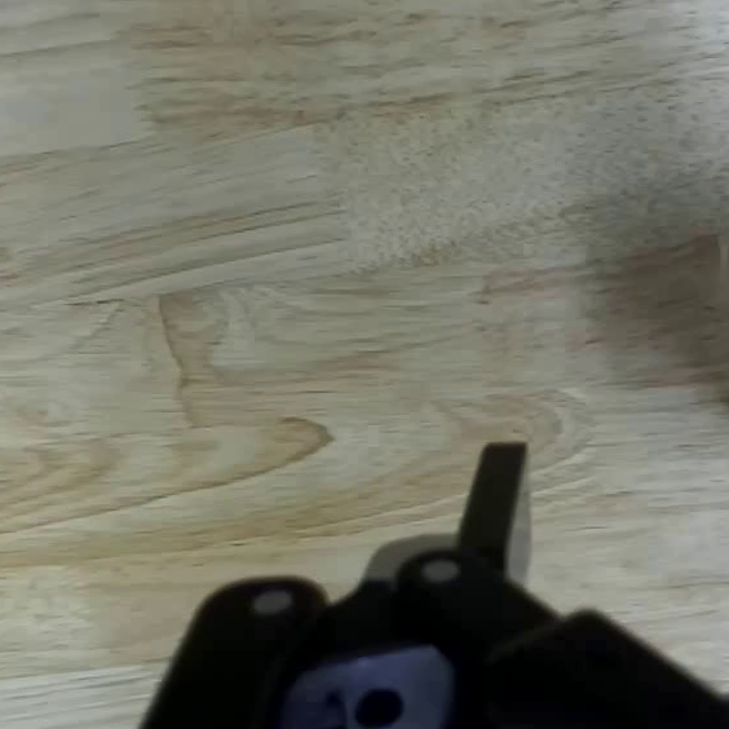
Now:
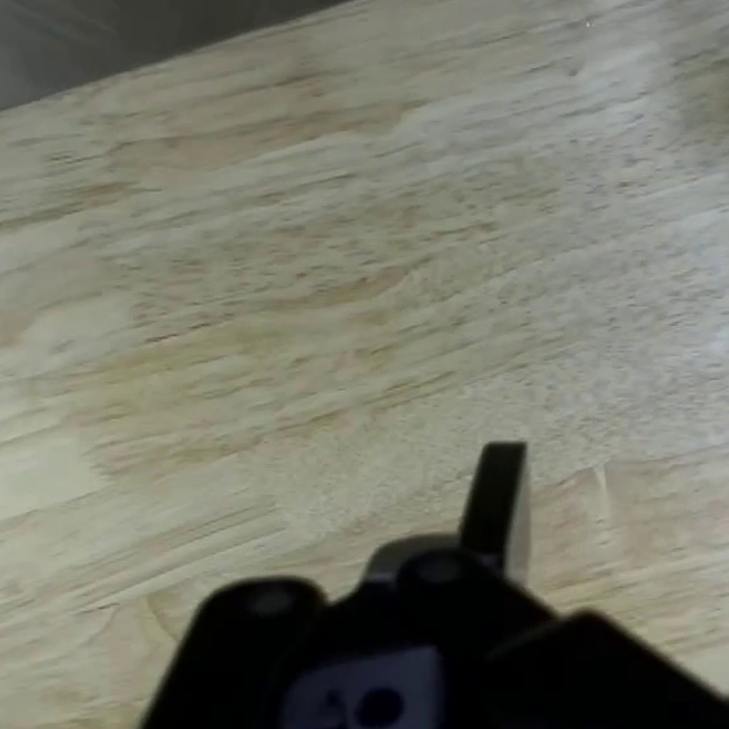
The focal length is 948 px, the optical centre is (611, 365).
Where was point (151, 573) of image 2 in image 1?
[173, 266]
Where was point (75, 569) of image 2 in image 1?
[83, 242]
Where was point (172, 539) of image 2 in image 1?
[208, 226]
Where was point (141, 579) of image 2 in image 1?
[158, 273]
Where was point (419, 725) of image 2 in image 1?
on the gripper
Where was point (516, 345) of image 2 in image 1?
[669, 53]
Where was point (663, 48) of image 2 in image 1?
out of view
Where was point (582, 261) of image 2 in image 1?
out of view
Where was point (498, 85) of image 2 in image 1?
out of view
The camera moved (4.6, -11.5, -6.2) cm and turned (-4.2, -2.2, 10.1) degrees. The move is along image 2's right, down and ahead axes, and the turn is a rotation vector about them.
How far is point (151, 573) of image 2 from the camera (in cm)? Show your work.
In image 1: (173, 266)
Lens distortion: small
Corrected for the turn = (173, 266) rotated by (4.2, 2.2, -10.1) degrees = (197, 273)
Disparity in y = 273 - 573 = -300 px
Pixels from centre = 273 - 365 = -92 px
Depth = (focal length × move down - pixels from centre × move ahead) / disparity = (948 × (-11.5) - (-92) × (-6.2)) / (-300) = (-10902 - 570.4) / (-300) = -11472.4 / (-300) = 38.2 cm
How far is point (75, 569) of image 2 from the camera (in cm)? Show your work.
In image 1: (83, 242)
Lens distortion: small
Corrected for the turn = (83, 242) rotated by (4.2, 2.2, -10.1) degrees = (106, 265)
Disparity in y = 265 - 569 = -304 px
Pixels from centre = 265 - 365 = -100 px
Depth = (focal length × move down - pixels from centre × move ahead) / disparity = (948 × (-11.5) - (-100) × (-6.2)) / (-304) = (-10902 - 620) / (-304) = -11522 / (-304) = 37.9 cm
